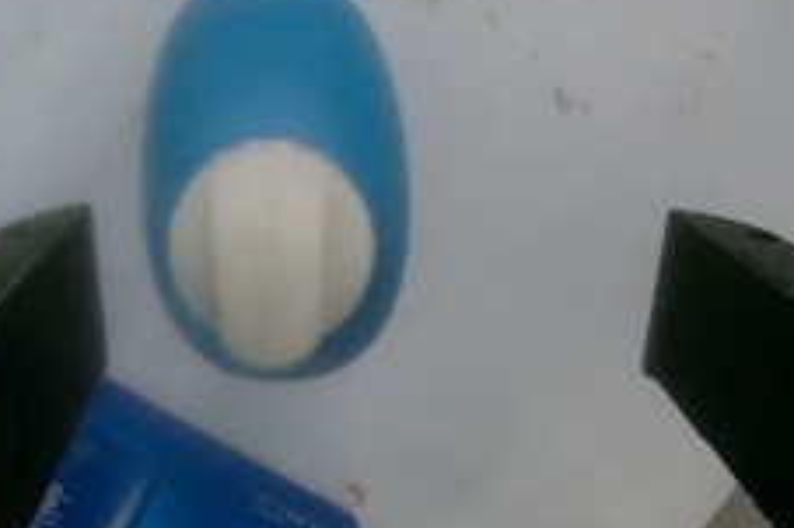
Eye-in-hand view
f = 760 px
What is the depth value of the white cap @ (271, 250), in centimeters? Approx. 11.3 centimeters.
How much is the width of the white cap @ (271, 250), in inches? Approx. 1.3 inches.
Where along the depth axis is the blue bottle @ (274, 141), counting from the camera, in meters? Approx. 0.123 meters.
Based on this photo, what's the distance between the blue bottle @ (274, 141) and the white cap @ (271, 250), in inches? Approx. 0.8 inches.
